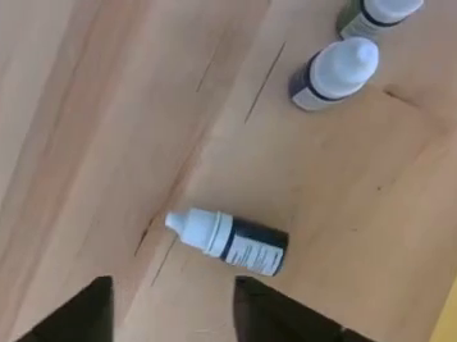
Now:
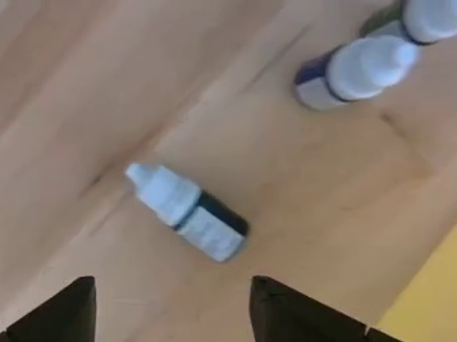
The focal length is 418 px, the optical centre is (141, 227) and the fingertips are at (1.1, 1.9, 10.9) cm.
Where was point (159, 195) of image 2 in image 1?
[198, 235]
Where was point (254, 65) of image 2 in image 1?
[249, 93]
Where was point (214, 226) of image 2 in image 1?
[253, 247]
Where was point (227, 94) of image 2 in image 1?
[234, 123]
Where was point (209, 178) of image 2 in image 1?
[239, 203]
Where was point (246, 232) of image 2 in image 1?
[286, 244]
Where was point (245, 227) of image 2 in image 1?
[284, 239]
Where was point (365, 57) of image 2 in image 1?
[335, 62]
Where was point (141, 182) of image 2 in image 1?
[180, 228]
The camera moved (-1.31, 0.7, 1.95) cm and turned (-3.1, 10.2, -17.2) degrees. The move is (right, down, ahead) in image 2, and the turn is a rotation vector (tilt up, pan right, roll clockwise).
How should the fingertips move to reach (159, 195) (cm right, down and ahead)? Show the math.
Match in image 1: (198, 235)
Lens distortion: small
Corrected for the turn = (198, 235) rotated by (3.1, -10.2, 17.2) degrees = (123, 218)
Disparity in x = 123 - 159 = -36 px
Pixels from centre = 123 - 141 = -18 px
Depth = (focal length × move right - pixels from centre × move ahead) / disparity = (418 × (-1.31) - (-18) × 1.95) / (-36) = (-547.58 - (-35.1)) / (-36) = -512.48 / (-36) = 14.2 cm
Right of the camera = (x - centre x) × depth / focal length = (159 - 141) × 14.2 / 418 = 0.6 cm
Down from the camera = (y - centre y) × depth / focal length = (195 - 227) × 14.2 / 418 = -1.1 cm
Offset = (right, down, depth) - fingertips = (0.6, -1.1, 14.2) - (1.1, 1.9, 10.9) = (-0.5, -3.0, 3.3) cm
Between the fingers? no
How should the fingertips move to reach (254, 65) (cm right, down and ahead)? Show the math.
Match in image 1: (249, 93)
Lens distortion: small
Corrected for the turn = (249, 93) rotated by (3.1, -10.2, 17.2) degrees = (211, 100)
Disparity in x = 211 - 254 = -43 px
Pixels from centre = 211 - 141 = 70 px
Depth = (focal length × move right - pixels from centre × move ahead) / disparity = (418 × (-1.31) - 70 × 1.95) / (-43) = (-547.58 - 136.5) / (-43) = -684.08 / (-43) = 15.9 cm
Right of the camera = (x - centre x) × depth / focal length = (254 - 141) × 15.9 / 418 = 4.3 cm
Down from the camera = (y - centre y) × depth / focal length = (65 - 227) × 15.9 / 418 = -6.2 cm
Offset = (right, down, depth) - fingertips = (4.3, -6.2, 15.9) - (1.1, 1.9, 10.9) = (3.2, -8.1, 5.0) cm
Between the fingers? no
